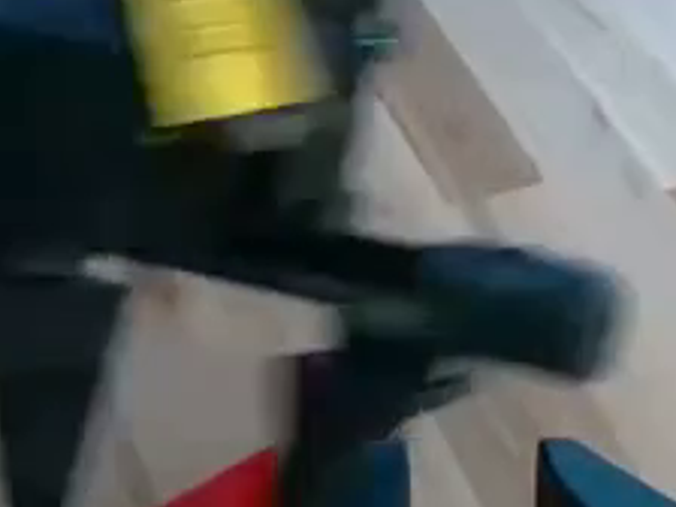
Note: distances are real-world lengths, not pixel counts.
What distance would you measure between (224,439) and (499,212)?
13.6 centimetres

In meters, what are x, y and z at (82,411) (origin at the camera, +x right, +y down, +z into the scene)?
(-0.062, 0.039, 0.244)

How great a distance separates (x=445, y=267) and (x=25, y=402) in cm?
11.1

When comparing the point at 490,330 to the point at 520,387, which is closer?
the point at 490,330

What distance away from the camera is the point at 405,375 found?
19.2cm

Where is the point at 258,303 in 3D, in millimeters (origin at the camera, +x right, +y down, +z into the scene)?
(-26, 17, 326)

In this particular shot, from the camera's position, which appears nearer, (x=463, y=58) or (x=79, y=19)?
(x=79, y=19)

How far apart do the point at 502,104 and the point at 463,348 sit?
0.23m

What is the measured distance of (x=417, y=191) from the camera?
14.37 inches

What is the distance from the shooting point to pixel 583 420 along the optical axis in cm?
31.0

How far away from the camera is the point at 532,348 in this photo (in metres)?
0.18

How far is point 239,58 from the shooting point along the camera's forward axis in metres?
0.16

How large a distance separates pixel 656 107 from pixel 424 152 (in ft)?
0.35

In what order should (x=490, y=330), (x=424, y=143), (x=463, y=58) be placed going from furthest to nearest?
(x=463, y=58), (x=424, y=143), (x=490, y=330)

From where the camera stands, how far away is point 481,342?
18.2 cm

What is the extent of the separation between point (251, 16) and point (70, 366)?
0.11m

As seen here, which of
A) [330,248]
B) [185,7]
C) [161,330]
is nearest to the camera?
[185,7]

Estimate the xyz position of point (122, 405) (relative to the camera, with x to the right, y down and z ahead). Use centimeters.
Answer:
(-6.5, 4.6, 29.8)

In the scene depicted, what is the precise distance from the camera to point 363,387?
0.19m

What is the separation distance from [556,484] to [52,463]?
6.89 inches

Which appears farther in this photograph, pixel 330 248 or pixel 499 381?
pixel 499 381

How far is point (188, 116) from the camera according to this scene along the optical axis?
15.7cm

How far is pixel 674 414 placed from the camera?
1.034 feet
